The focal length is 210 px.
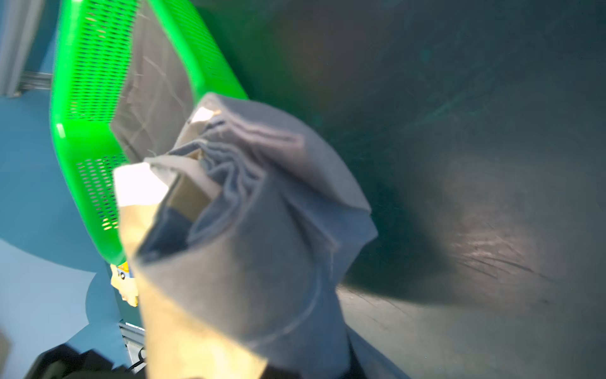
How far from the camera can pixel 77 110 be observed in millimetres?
360

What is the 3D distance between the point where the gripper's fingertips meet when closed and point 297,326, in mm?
38

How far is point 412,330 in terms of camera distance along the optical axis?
0.217 meters

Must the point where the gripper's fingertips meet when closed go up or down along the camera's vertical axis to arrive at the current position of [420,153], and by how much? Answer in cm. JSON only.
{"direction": "up", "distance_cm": 7.5}

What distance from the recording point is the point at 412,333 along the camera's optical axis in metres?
0.218

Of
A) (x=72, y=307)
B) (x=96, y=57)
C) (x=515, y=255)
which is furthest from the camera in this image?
(x=72, y=307)

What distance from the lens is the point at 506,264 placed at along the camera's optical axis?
17.0cm

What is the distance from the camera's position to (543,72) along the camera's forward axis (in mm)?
142

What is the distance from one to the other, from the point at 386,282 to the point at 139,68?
43.5 centimetres

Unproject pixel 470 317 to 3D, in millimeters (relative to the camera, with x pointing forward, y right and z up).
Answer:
(190, 151, -113)

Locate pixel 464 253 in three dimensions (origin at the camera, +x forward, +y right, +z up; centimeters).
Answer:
(18.3, 14.1, -5.6)

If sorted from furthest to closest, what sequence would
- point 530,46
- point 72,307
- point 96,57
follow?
point 72,307, point 96,57, point 530,46

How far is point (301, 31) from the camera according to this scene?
0.713ft

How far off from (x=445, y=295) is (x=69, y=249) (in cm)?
92.1

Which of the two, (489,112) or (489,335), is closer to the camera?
(489,112)

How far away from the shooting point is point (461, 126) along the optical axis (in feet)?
0.554

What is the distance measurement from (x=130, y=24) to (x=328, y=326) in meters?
0.427

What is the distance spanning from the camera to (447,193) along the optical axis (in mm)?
181

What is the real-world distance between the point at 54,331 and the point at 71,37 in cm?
74.2

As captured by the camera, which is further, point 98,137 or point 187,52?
point 98,137

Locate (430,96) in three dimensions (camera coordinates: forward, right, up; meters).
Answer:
(0.175, 0.107, 0.066)

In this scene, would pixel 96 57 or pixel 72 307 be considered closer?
pixel 96 57

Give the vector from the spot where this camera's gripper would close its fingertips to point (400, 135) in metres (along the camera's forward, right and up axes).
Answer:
(0.096, 0.088, 0.090)

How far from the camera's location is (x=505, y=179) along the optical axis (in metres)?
0.161

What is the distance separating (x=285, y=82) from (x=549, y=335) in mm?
311

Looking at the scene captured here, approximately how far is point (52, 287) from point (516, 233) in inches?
38.96

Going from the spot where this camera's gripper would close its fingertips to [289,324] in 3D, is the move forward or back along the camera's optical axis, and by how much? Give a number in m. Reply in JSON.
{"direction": "back", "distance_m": 0.037}
